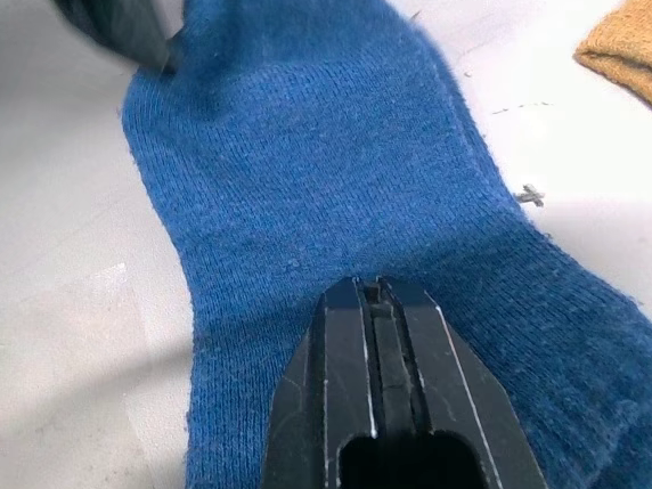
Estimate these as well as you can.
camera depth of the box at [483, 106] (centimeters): not found
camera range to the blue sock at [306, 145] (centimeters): 11
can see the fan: no
